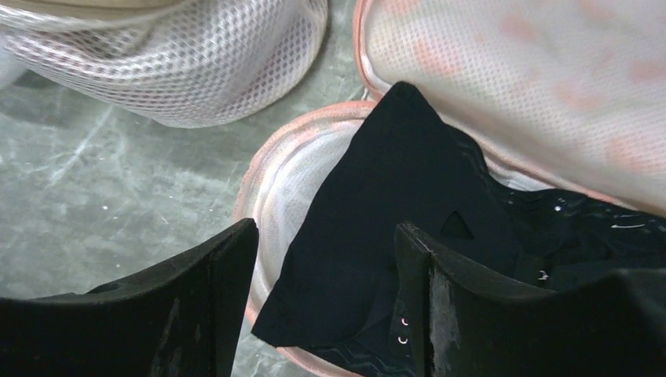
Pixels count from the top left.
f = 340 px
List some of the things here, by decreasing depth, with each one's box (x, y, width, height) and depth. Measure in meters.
- white mesh laundry bag: [232, 101, 143, 276], 0.206 m
- black fabric garment: [253, 82, 413, 288], 0.194 m
- white mesh laundry bag: [353, 0, 313, 215], 0.193 m
- white mesh laundry bag: [0, 0, 328, 128], 0.164 m

